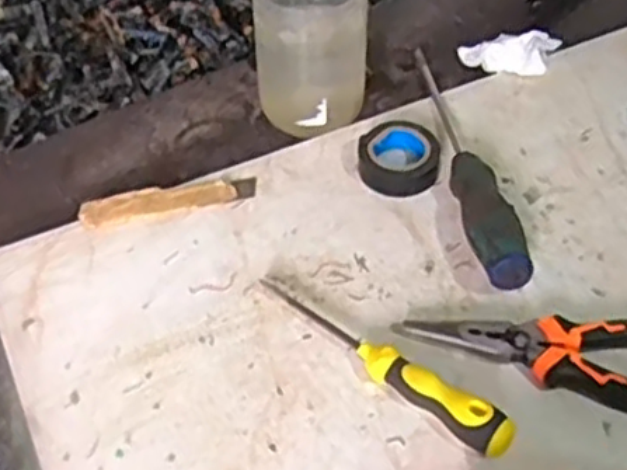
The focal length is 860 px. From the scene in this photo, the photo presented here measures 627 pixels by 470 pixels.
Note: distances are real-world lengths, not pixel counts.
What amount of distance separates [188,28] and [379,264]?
0.869 meters

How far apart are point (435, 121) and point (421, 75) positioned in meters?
0.060

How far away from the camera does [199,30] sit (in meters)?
1.262

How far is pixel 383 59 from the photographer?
0.639 metres

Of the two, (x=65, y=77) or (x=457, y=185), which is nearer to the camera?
(x=457, y=185)

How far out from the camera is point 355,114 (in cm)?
58.3

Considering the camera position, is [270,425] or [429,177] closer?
[270,425]

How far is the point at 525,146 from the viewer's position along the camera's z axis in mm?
559

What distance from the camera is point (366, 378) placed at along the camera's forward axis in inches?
17.38

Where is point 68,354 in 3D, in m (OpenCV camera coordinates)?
(-0.128, 0.062, 0.451)

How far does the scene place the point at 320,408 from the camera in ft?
1.417

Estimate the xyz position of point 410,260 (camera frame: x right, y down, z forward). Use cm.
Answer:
(5.6, 1.4, 49.7)

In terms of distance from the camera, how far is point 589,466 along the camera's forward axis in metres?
0.411

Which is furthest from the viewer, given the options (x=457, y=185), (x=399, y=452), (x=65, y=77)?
(x=65, y=77)

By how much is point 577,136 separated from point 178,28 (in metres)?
0.840

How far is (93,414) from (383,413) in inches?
5.66

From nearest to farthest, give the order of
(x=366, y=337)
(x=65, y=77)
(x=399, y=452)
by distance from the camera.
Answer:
(x=399, y=452)
(x=366, y=337)
(x=65, y=77)

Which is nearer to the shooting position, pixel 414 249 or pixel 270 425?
pixel 270 425

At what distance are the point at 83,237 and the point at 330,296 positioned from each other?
0.151m

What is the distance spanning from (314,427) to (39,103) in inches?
37.44

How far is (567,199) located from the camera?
52.7 cm

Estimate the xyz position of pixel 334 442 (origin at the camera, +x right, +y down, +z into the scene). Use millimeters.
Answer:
(10, 100, 419)

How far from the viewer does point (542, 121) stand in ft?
1.883
